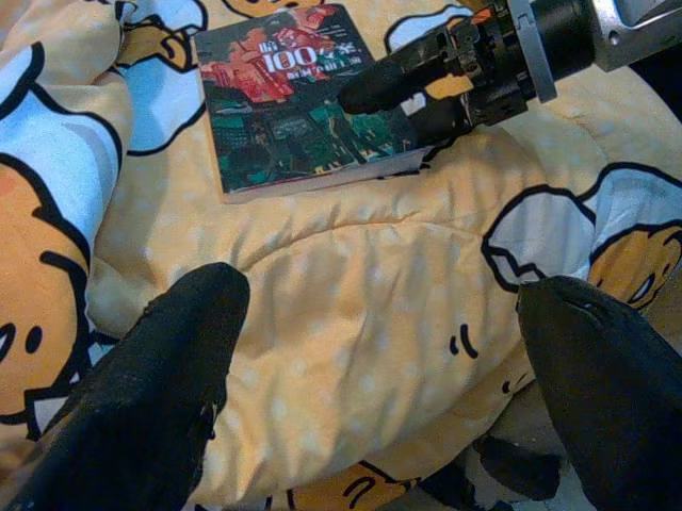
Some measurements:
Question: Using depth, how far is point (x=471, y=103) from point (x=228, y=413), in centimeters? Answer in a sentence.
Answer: The estimated distance from point (x=228, y=413) to point (x=471, y=103) is 22.2 centimeters.

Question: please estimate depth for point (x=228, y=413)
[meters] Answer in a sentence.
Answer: The camera sees point (x=228, y=413) at a depth of 0.238 meters.

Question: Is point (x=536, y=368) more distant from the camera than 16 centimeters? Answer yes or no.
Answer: no

